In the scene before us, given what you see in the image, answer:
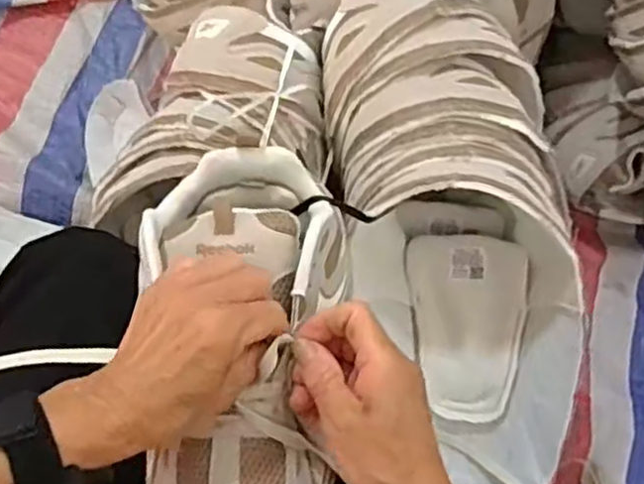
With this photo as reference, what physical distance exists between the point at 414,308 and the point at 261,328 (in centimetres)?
20.4

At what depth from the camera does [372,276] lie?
0.53 m

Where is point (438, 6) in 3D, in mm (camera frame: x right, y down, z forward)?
(84, -171, 536)

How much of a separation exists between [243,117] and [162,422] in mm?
261

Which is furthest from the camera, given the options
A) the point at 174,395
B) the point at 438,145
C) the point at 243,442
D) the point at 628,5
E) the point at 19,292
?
the point at 628,5

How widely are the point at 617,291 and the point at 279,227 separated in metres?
0.55

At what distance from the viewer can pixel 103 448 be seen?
0.34 metres

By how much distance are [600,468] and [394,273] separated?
38.2cm

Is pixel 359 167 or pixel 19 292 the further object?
pixel 359 167

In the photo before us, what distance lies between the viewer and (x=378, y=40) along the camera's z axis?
1.768ft

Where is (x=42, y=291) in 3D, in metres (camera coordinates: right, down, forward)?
(-0.177, 0.031, 0.450)

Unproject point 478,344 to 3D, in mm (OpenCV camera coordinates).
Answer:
(111, 73, 546)

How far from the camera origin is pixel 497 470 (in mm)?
537

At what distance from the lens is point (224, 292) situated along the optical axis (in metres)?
0.37

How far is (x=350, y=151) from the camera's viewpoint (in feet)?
1.80

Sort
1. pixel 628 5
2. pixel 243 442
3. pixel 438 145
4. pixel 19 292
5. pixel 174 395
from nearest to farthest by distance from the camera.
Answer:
pixel 174 395 < pixel 243 442 < pixel 19 292 < pixel 438 145 < pixel 628 5

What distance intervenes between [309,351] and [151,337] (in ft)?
0.28

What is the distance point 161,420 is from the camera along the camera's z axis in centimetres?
35.0

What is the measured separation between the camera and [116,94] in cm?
80.6

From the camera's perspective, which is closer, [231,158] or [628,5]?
[231,158]

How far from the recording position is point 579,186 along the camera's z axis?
0.81m

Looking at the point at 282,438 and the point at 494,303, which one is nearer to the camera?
the point at 282,438

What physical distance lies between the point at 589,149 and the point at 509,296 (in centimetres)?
32.7
